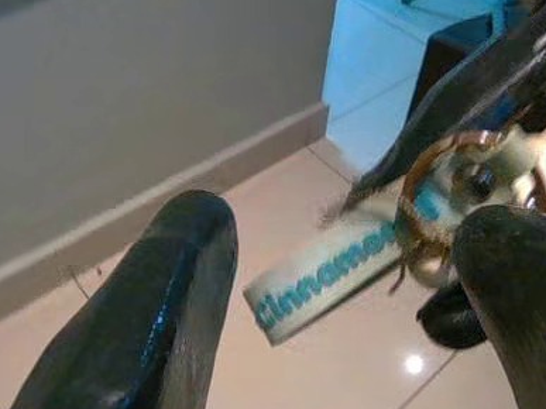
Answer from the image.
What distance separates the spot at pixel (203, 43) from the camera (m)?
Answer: The camera is 0.834 metres from the spot at pixel (203, 43).
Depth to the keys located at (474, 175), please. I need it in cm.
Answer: That's 11.0 centimetres.
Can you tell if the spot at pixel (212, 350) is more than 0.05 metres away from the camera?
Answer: Yep.
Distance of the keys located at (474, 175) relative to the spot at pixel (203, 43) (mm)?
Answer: Approximately 772 millimetres.
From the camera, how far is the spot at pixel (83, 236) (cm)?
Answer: It's roughly 91.5 centimetres from the lens.
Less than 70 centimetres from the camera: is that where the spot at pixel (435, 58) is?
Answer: Nope.
